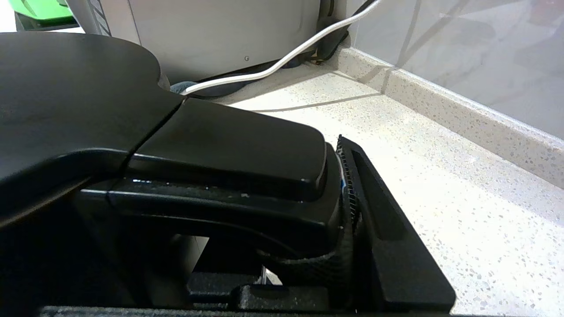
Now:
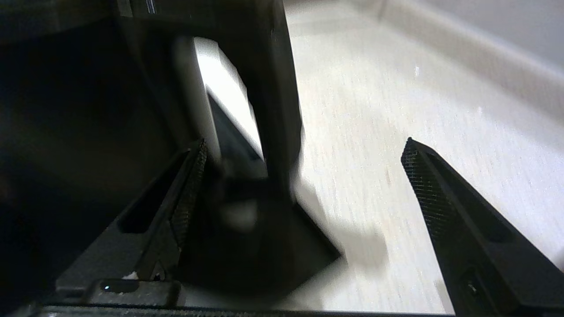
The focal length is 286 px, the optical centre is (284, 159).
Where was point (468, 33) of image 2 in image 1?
[482, 114]
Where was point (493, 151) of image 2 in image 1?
[546, 259]
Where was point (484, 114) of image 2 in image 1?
[521, 207]
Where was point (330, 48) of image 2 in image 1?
[336, 132]
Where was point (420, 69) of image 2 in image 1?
[436, 153]
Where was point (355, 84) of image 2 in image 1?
hidden
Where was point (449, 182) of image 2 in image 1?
on the gripper
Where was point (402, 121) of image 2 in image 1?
[430, 221]
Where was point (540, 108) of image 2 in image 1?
out of view
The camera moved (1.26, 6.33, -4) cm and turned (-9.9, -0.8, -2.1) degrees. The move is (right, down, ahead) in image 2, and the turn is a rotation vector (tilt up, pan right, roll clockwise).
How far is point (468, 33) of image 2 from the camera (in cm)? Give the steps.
Same point in image 1: (482, 114)
Lens distortion: small
Corrected for the turn = (482, 114) rotated by (9.9, 0.8, 2.1) degrees = (499, 69)
Parallax in y = 69 - 33 = 36 px
Pixels from centre = 69 - 159 = -90 px
Depth = (focal length · move down - pixels from centre · move ahead) / parallax = (286 · 6.33 - (-90) · (-4)) / 36 = (1810.38 - 360) / 36 = 1450.38 / 36 = 40.3 cm
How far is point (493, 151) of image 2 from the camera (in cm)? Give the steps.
Same point in image 1: (546, 259)
Lens distortion: small
Corrected for the turn = (546, 259) rotated by (9.9, 0.8, 2.1) degrees = (538, 216)
Parallax in y = 216 - 151 = 65 px
Pixels from centre = 216 - 159 = 57 px
Depth = (focal length · move down - pixels from centre · move ahead) / parallax = (286 · 6.33 - 57 · (-4)) / 65 = (1810.38 - (-228)) / 65 = 2038.38 / 65 = 31.4 cm
